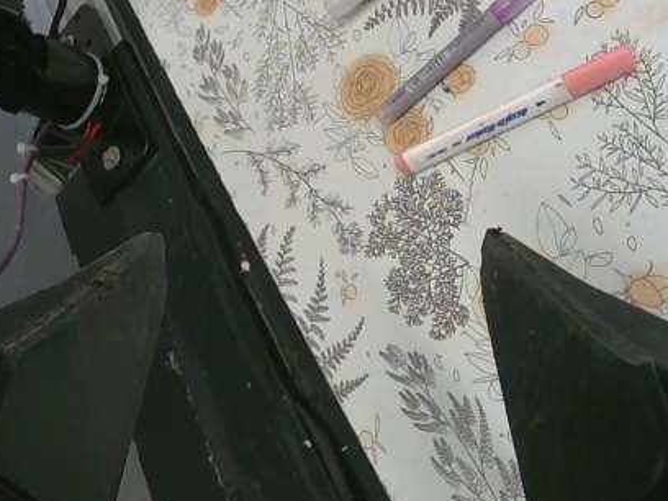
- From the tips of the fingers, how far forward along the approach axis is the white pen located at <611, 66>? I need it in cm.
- About 13.5 centimeters
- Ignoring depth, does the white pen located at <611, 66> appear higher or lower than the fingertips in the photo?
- Higher
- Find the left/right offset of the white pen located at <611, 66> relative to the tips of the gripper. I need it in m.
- 0.126 meters to the right
